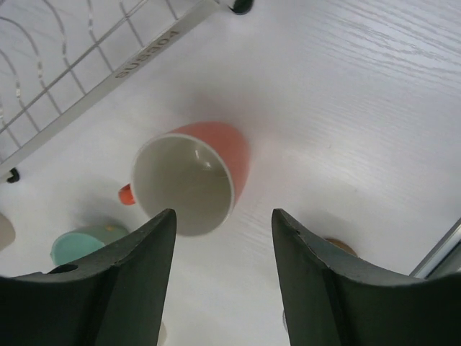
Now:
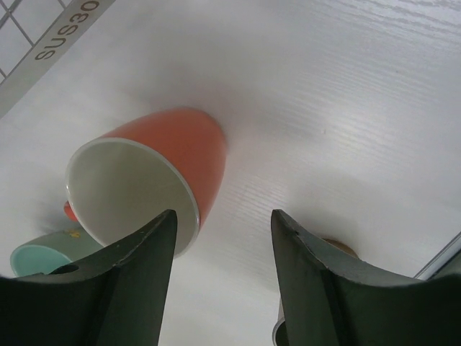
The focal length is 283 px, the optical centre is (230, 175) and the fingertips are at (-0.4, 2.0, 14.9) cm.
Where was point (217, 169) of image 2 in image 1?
[243, 174]
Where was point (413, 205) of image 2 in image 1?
[406, 211]
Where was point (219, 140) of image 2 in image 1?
[244, 149]
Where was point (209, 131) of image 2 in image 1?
[237, 142]
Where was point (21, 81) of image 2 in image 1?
[94, 97]
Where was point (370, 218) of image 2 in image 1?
[368, 222]
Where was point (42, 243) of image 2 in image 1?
[83, 232]
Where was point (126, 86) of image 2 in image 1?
[169, 102]
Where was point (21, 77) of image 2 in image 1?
[96, 94]
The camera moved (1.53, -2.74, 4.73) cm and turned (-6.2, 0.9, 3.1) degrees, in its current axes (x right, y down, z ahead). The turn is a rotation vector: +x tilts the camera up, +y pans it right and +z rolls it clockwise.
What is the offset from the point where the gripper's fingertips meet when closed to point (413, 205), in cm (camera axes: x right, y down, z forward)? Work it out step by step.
In image 1: (406, 211)
Lens distortion: small
With the camera's turn undone = (406, 211) rotated by (6.2, -0.9, -3.1) degrees = (400, 171)
Disparity in y = 171 - 205 = -34 px
Pixels from centre = 171 - 175 = -4 px
Depth = (focal length × move down - pixels from centre × move ahead) / disparity = (283 × (-2.74) - (-4) × 4.73) / (-34) = (-775.42 - (-18.92)) / (-34) = -756.5 / (-34) = 22.2 cm
Right of the camera ≈ 14.6 cm
Down from the camera ≈ 2.4 cm
Offset = (right, down, depth) - fingertips = (14.6, 2.4, 22.2) - (-0.4, 2.0, 14.9) = (15.0, 0.4, 7.3) cm
Would closing now pinch that exact spot? no
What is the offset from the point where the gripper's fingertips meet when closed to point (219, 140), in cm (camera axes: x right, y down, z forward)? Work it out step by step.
In image 1: (244, 149)
Lens distortion: small
With the camera's turn undone = (244, 149) rotated by (6.2, -0.9, -3.1) degrees = (237, 117)
Disparity in y = 117 - 140 = -23 px
Pixels from centre = 117 - 175 = -58 px
Depth = (focal length × move down - pixels from centre × move ahead) / disparity = (283 × (-2.74) - (-58) × 4.73) / (-23) = (-775.42 - (-274.34)) / (-23) = -501.08 / (-23) = 21.8 cm
Right of the camera = (x - centre x) × depth / focal length = (219 - 230) × 21.8 / 283 = -0.8 cm
Down from the camera = (y - centre y) × depth / focal length = (140 - 175) × 21.8 / 283 = -2.7 cm
Offset = (right, down, depth) - fingertips = (-0.8, -2.7, 21.8) - (-0.4, 2.0, 14.9) = (-0.4, -4.7, 6.9) cm
Would closing now pinch that exact spot? no
